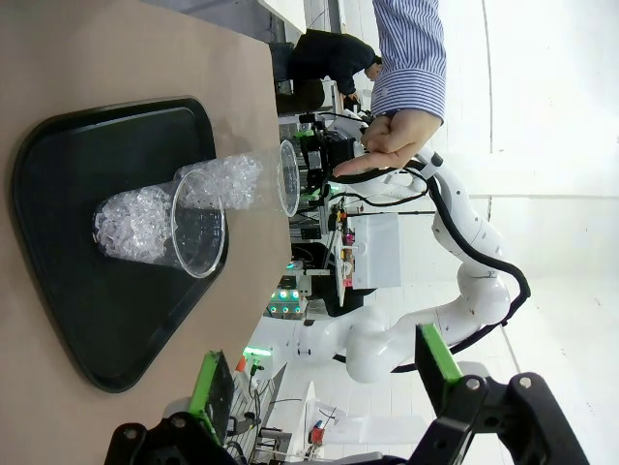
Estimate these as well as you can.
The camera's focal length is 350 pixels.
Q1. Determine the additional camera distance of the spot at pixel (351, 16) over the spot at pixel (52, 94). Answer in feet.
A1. 9.8 ft

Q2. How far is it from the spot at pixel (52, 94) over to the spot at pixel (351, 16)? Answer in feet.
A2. 12.8 ft

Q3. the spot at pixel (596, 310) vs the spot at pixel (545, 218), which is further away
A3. the spot at pixel (545, 218)

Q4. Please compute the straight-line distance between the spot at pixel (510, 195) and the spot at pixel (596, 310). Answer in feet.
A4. 5.8 ft

